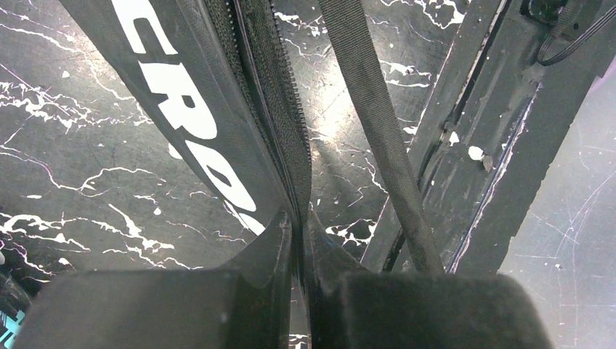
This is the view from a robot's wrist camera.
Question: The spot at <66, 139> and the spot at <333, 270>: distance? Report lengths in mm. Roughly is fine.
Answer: About 265 millimeters.

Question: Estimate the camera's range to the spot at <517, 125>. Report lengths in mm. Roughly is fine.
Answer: About 309 millimeters.

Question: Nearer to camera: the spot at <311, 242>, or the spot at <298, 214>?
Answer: The spot at <311, 242>.

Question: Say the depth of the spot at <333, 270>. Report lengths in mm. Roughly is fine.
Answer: About 77 millimeters.

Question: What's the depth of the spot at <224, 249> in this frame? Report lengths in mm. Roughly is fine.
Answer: About 289 millimeters.

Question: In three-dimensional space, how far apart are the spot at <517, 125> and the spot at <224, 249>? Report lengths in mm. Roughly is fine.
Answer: About 308 millimeters.

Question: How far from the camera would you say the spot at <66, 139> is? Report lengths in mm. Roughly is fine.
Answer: About 248 millimeters.

